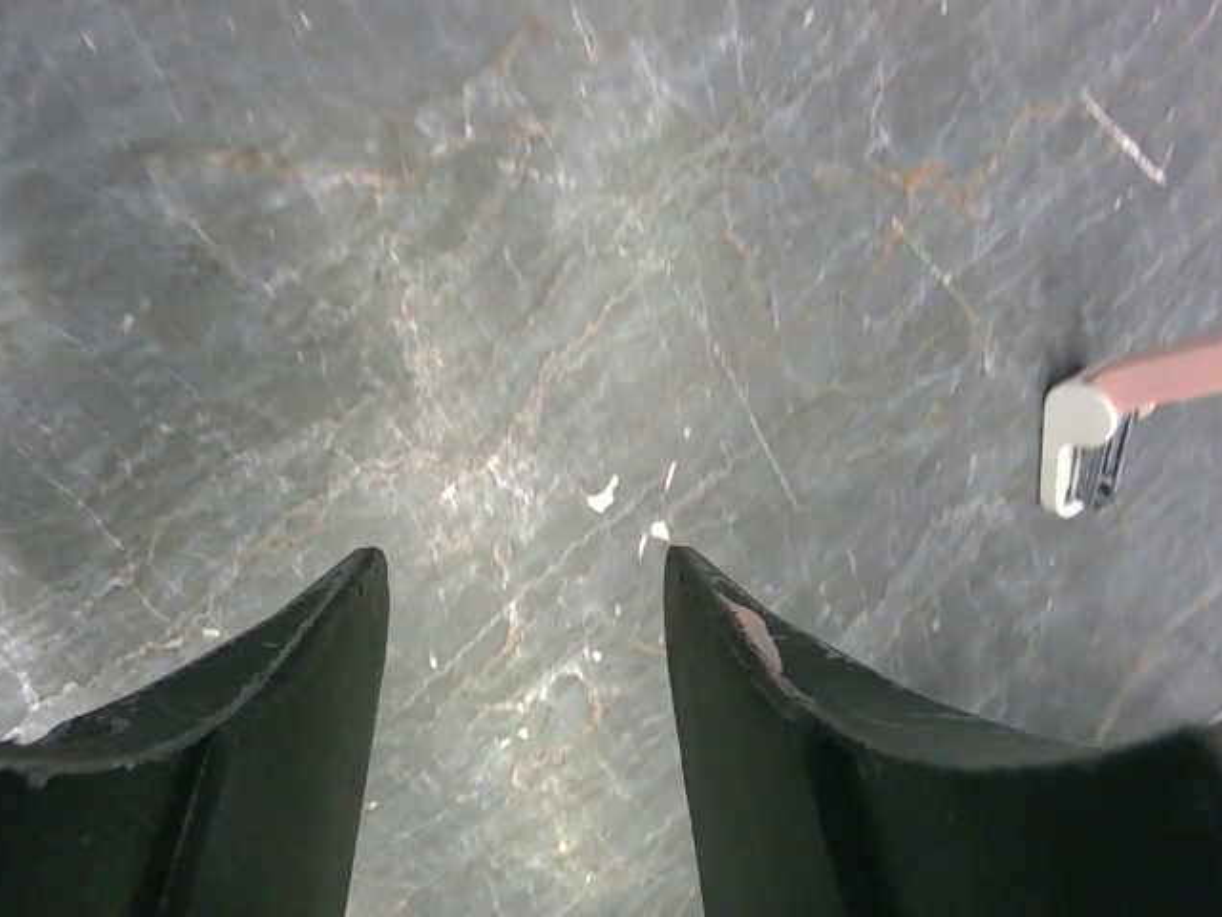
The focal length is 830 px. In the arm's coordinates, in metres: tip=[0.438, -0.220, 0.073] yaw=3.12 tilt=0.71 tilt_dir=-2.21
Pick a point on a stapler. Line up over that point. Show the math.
Stapler: at (1221, 363)
Where the gripper would land: (414, 469)
Gap right in the picture ~ 0.245 m
Gap up in the picture ~ 0.012 m
Picture right, in the arm's axes = (cos(yaw), sin(yaw)) = (cos(3.12), sin(3.12)) = (-1.000, 0.022)
Picture up, in the arm's axes = (-sin(yaw), cos(yaw)) = (-0.022, -1.000)
Move = gap right * picture right + gap up * picture up = 0.245 * (-1.000, 0.022) + 0.012 * (-0.022, -1.000) = (-0.245, -0.007) m
Goal = tip + move = (0.438, -0.220) + (-0.245, -0.007) = (0.193, -0.227) m
Distance to move = sqrt((-0.245)**2 + (-0.007)**2) = 0.245 m
Lined up before the move (within 0.02 m)? 0.245 >= 0.02, so no
